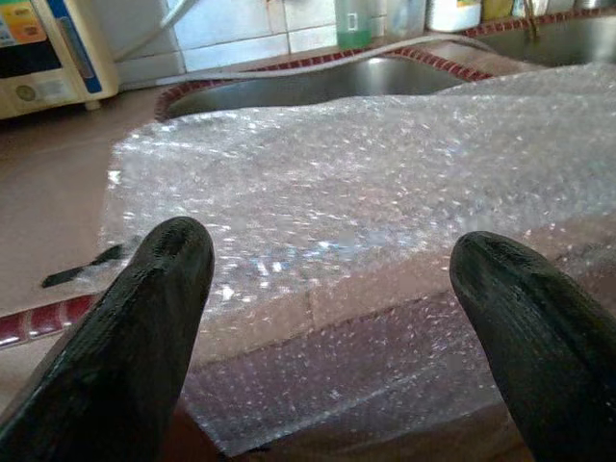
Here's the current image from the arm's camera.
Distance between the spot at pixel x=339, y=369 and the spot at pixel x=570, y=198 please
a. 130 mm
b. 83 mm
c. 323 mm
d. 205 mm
d.
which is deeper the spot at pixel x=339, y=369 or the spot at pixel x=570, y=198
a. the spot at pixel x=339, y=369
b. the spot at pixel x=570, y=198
a.
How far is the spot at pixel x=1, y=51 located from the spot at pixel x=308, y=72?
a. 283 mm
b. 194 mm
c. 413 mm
c.
